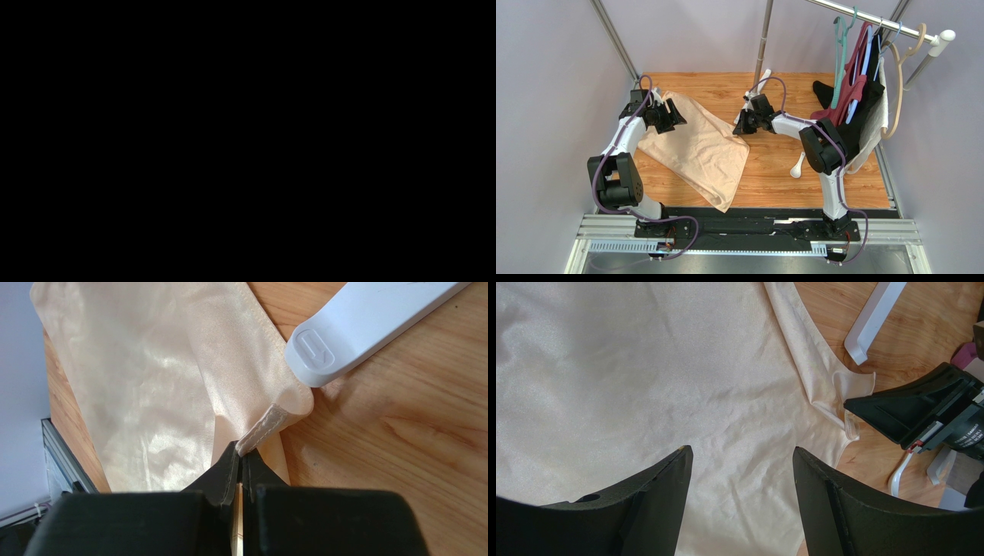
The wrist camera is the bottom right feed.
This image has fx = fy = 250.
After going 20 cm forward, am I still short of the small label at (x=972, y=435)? No.
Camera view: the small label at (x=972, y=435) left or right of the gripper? Right.
